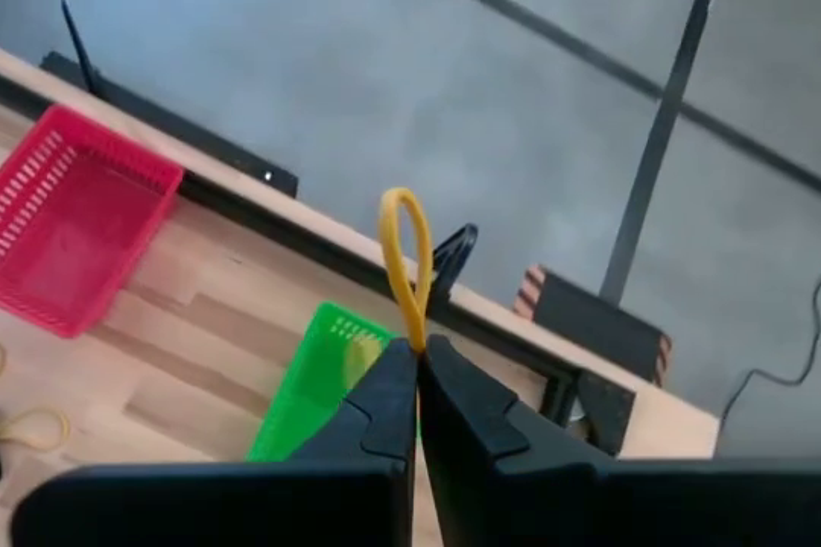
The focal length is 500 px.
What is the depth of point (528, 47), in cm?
166.5
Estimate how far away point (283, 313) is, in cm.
43.6
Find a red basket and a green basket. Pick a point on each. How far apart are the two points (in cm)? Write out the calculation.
Red basket: pixel (41, 248), depth ≈ 40.3 cm
Green basket: pixel (312, 392), depth ≈ 39.3 cm
Difference in the image plane ≈ 25.3 cm
Depth difference = 40.3 − 39.3 = 1.0 cm
Total distance = √(difference in the image plane² + depth difference²) = √(25.3² + 1.0²) = 25.3 cm
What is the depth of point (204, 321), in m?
0.42
